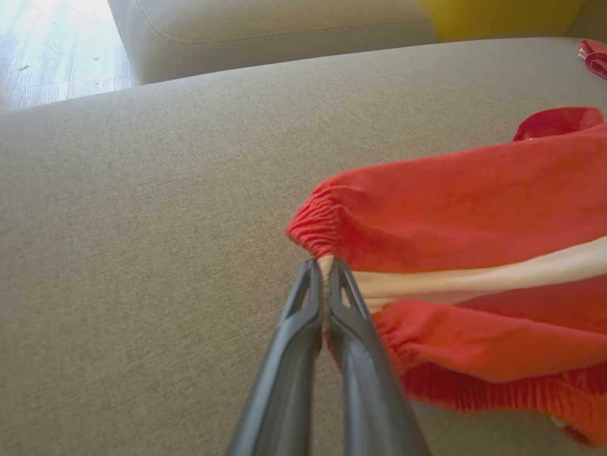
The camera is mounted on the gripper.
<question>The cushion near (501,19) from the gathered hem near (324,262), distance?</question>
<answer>About 77.0 cm</answer>
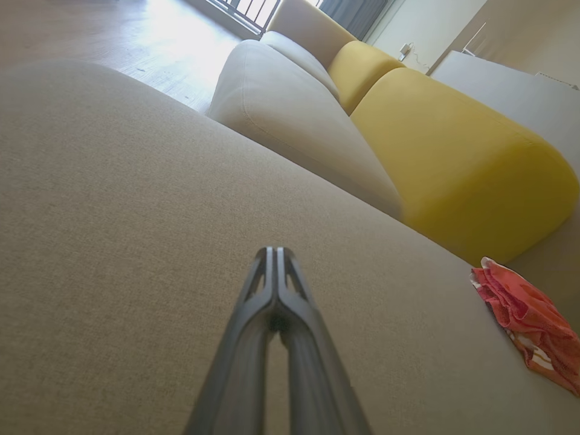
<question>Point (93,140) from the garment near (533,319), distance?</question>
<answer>About 62.8 cm</answer>
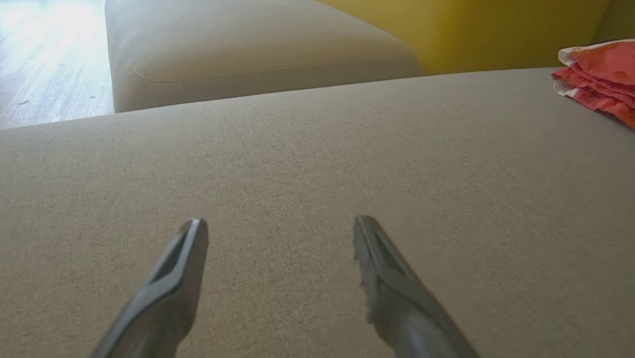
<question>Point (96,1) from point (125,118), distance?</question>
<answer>About 282.3 cm</answer>
